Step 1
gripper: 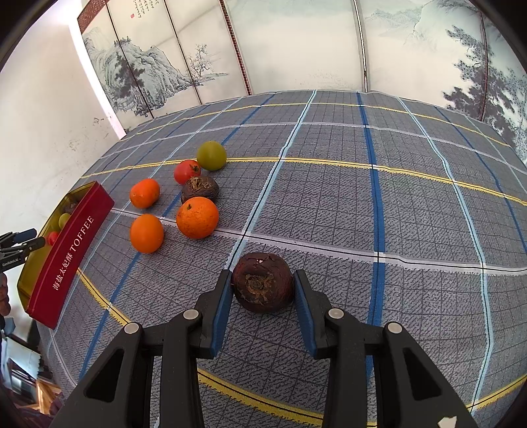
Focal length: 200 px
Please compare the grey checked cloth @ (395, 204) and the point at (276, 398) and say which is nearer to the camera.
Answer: the point at (276, 398)
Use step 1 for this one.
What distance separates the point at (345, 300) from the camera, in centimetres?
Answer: 11.3cm
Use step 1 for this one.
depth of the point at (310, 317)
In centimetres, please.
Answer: 7.4cm
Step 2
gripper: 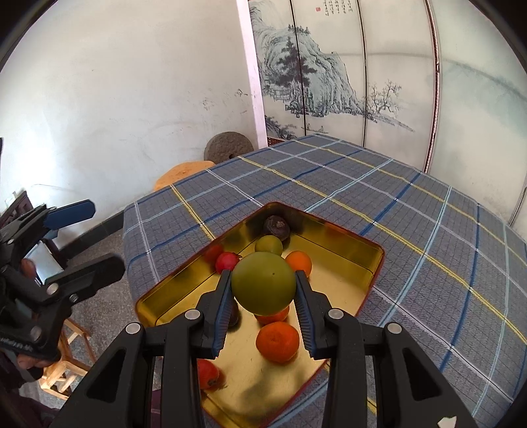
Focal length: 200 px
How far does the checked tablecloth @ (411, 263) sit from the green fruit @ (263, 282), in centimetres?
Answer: 25.3cm
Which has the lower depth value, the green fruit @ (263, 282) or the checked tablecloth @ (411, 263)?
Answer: the green fruit
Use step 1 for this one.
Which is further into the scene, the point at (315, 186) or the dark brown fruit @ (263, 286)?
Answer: the point at (315, 186)
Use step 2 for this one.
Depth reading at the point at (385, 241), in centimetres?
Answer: 27.2cm
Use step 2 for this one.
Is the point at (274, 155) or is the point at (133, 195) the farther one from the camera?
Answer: the point at (133, 195)
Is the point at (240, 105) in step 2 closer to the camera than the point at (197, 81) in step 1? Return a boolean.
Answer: false
